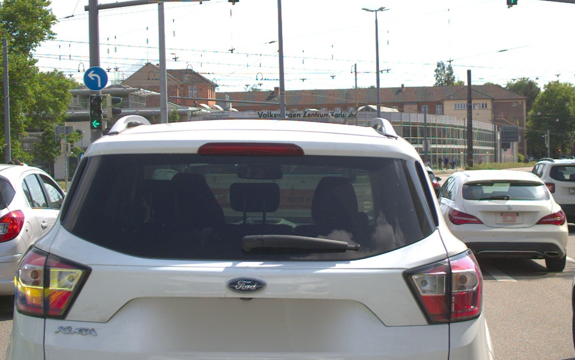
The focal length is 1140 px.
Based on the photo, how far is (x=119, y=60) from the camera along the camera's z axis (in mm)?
27768

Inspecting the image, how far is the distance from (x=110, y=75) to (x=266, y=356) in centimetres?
2476

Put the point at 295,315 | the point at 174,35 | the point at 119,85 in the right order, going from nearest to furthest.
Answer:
the point at 295,315, the point at 119,85, the point at 174,35

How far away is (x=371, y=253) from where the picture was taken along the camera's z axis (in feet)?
11.9

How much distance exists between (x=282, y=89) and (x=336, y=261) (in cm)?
6903

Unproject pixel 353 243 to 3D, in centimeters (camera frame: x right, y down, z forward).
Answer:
(21, 20, 360)

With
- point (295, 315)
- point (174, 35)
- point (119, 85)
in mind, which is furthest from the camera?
point (174, 35)

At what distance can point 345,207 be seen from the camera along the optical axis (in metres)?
3.66

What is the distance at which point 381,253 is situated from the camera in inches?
144

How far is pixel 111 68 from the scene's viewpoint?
2776 cm

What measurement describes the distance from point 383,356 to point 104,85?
973 inches

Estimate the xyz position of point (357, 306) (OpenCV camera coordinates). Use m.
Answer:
(0.22, 0.40, 3.61)

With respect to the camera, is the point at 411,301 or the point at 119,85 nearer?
the point at 411,301

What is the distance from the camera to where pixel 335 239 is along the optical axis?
12.0 feet

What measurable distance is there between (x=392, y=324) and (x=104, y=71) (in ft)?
81.2

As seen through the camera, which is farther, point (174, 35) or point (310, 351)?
point (174, 35)

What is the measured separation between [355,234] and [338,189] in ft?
0.52

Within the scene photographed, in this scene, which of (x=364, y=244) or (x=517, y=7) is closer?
(x=364, y=244)

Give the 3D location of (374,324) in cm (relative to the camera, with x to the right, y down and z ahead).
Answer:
(28, 46, 364)

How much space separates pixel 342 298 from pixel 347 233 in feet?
0.68

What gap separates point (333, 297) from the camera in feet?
11.7

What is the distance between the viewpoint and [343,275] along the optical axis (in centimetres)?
361

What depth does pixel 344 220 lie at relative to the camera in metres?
3.65
